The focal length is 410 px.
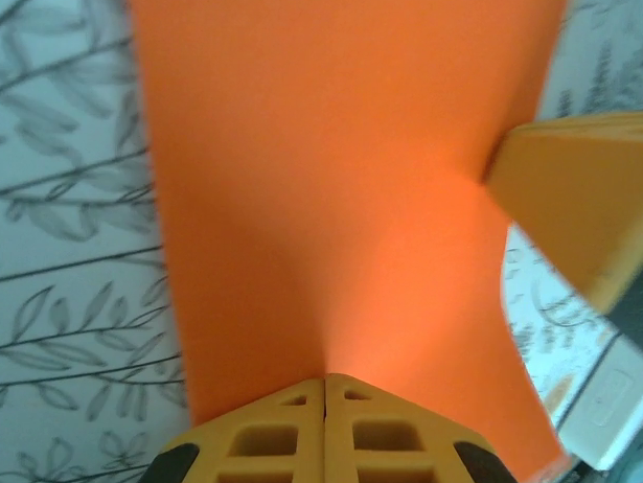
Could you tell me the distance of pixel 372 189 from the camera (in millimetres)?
80

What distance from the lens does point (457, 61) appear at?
0.080 metres

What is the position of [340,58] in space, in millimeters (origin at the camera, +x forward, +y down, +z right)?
(65, -29, 3)

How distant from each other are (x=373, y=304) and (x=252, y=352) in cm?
3.1

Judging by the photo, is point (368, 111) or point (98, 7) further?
point (368, 111)

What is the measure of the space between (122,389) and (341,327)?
0.045 metres

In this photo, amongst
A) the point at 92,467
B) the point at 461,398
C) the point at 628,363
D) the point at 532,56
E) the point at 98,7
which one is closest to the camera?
the point at 98,7

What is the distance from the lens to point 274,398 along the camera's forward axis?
7.9 centimetres

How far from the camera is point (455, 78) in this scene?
82 millimetres

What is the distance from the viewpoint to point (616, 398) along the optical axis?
0.253 meters

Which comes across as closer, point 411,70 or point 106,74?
point 106,74

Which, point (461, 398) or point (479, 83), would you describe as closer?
point (479, 83)

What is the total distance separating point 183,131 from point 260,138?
1.2 centimetres

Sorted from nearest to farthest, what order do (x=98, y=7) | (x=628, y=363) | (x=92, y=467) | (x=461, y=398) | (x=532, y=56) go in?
(x=98, y=7), (x=92, y=467), (x=532, y=56), (x=461, y=398), (x=628, y=363)

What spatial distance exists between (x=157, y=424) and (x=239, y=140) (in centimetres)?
5.2

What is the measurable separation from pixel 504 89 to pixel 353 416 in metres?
0.077

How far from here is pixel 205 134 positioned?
2.23 inches

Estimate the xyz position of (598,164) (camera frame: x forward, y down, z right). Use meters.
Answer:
(0.078, -0.015, 0.053)

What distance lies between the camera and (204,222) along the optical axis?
0.203 ft

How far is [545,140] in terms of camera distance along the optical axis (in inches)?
3.44

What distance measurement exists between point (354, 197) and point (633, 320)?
0.059 meters

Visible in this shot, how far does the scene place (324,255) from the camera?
79mm

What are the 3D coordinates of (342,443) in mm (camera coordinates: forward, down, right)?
(63, 31, 3)
